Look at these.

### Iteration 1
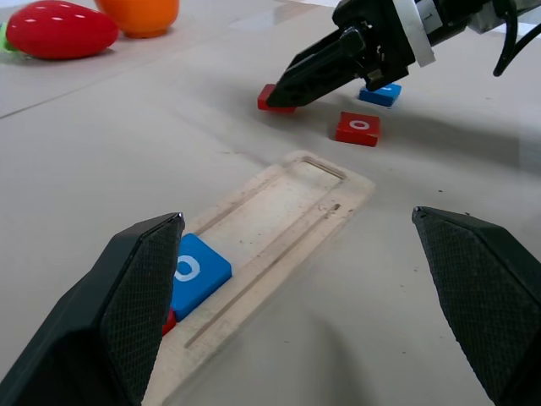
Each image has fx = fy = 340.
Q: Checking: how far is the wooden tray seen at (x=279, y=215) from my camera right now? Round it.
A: Approximately 18 cm.
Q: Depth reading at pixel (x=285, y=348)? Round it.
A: I'd say 13 cm.

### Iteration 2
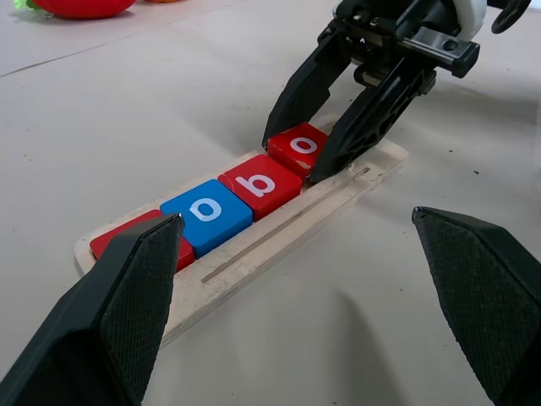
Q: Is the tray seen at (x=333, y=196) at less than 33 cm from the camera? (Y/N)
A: Y
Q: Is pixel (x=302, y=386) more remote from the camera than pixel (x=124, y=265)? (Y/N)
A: Y
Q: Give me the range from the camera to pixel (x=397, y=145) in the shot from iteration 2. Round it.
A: 20 cm from the camera.

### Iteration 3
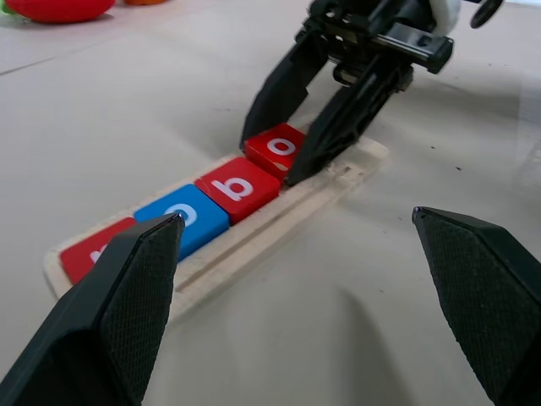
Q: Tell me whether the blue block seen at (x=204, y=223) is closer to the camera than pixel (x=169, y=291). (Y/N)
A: N
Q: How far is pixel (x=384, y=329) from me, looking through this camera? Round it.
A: Approximately 12 cm.

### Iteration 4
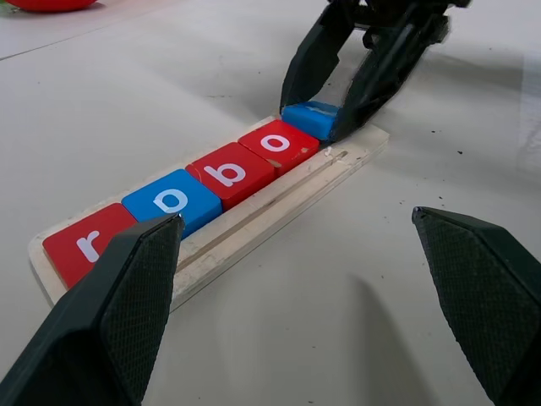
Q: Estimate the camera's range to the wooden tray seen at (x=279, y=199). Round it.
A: 15 cm.
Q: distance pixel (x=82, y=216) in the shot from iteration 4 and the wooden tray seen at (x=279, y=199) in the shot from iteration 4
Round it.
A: Estimated: 9 cm.
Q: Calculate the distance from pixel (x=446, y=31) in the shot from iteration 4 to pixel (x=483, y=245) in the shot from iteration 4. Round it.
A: Just about 15 cm.
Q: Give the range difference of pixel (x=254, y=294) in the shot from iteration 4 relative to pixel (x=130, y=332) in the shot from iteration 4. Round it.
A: Around 5 cm deeper.
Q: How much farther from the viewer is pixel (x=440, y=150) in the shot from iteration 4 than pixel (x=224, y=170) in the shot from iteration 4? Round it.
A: The gap is 3 cm.
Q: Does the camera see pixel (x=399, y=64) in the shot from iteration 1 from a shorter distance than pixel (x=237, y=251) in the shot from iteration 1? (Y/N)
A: N
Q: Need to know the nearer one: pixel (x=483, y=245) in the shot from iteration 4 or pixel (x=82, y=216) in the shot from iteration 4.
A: It's pixel (x=483, y=245) in the shot from iteration 4.
